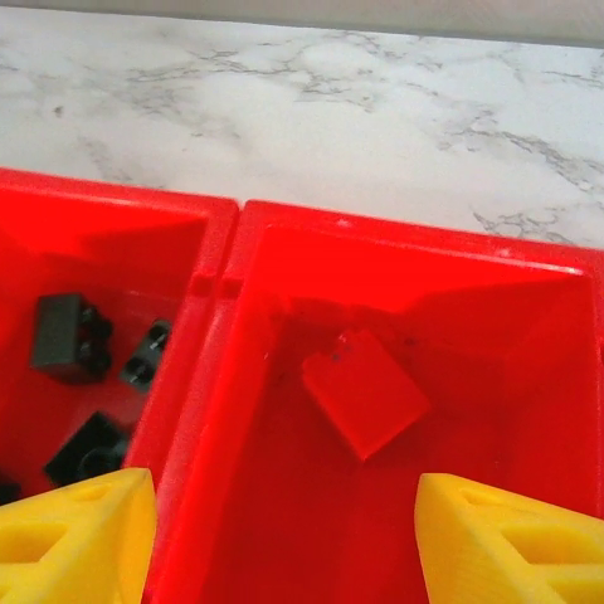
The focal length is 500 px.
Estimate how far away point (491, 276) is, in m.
0.158
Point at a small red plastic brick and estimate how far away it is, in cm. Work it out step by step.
Location: (371, 399)
Edges: (334, 350), (397, 433)
Size in the image = √((397 - 334)² + (433 - 350)²) = 104 px
Real size ≈ 3.8 cm
Distance from the camera = focal length × real size / size in the image = 500 × 3.8 / 104 = 18.3 cm
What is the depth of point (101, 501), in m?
0.076
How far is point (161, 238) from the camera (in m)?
0.185
